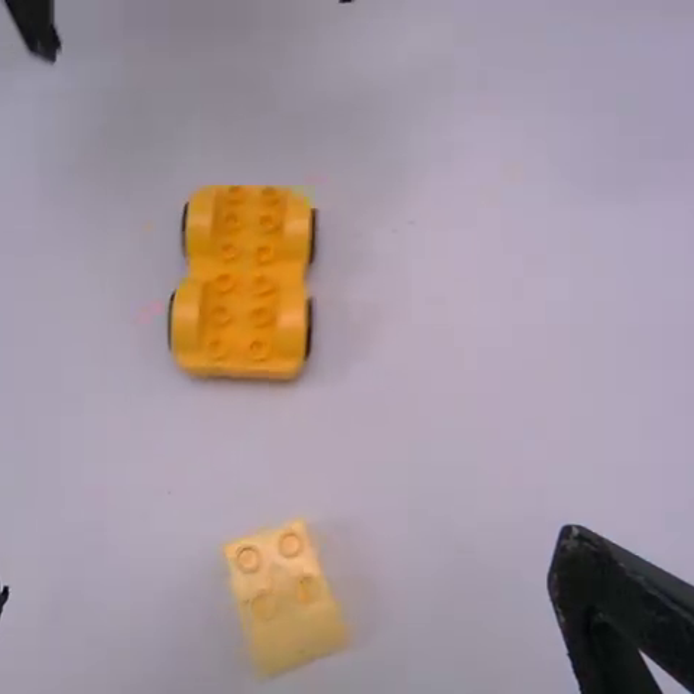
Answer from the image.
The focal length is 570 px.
Prompt: Imagine arms parked at each side of the frame. Which arm, right or left, would need to stretch less to reach the yellow car?
Response: left

Prompt: Would cropping away the left half of this picture keep the yellow car in view?
Response: no

Prompt: After rotating the image 180 degrees, would the studded yellow block seen at x=292, y=622 be shown higher than the yellow car?
Response: yes

